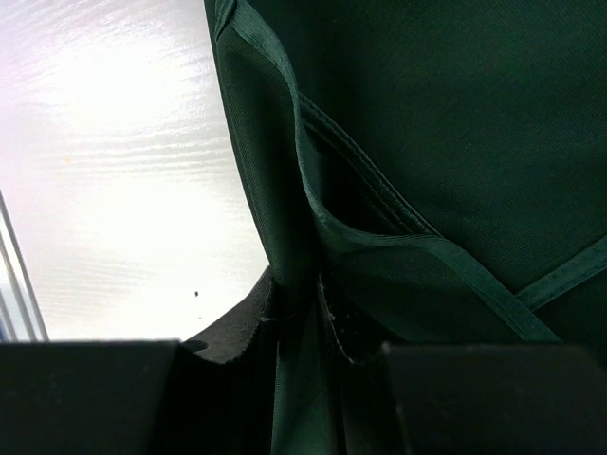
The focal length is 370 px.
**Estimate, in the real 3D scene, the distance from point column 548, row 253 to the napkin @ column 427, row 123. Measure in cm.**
about 5.4 cm

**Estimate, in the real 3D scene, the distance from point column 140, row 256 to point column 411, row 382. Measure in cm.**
about 19.4 cm

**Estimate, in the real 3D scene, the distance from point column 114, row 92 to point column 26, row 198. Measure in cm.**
about 11.6 cm

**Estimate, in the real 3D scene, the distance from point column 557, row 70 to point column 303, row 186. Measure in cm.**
about 7.8 cm

